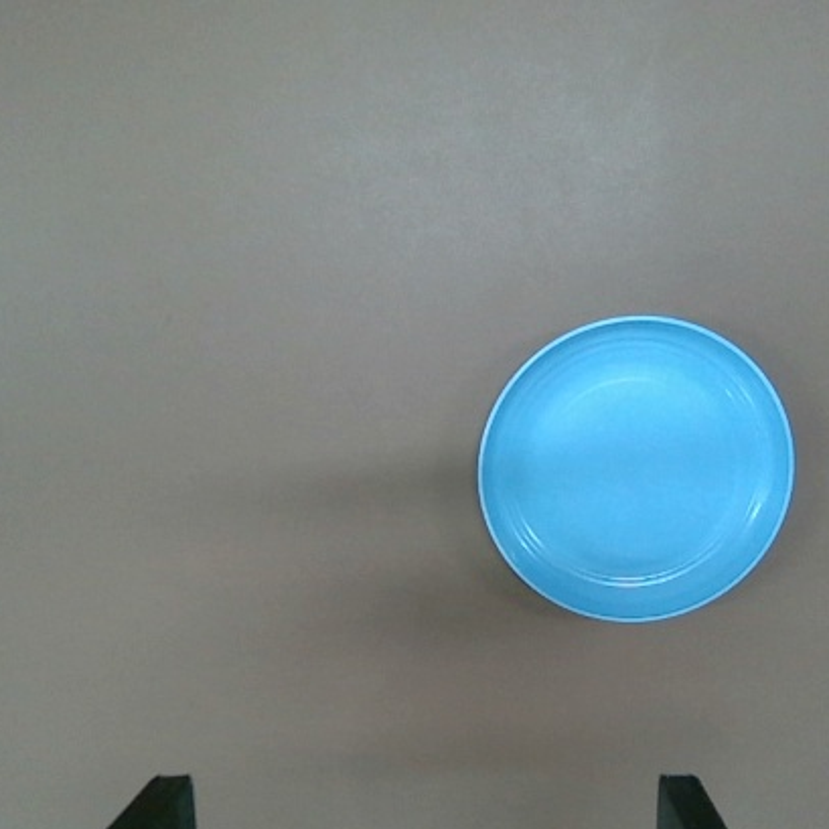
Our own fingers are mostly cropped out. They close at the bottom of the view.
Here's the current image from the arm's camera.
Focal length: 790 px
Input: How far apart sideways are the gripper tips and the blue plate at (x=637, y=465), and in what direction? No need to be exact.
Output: About 113 mm to the right.
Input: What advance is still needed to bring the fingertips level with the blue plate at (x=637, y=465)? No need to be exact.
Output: 354 mm more.
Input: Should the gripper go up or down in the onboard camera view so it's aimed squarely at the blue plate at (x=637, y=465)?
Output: It has to go up to point at the blue plate at (x=637, y=465).
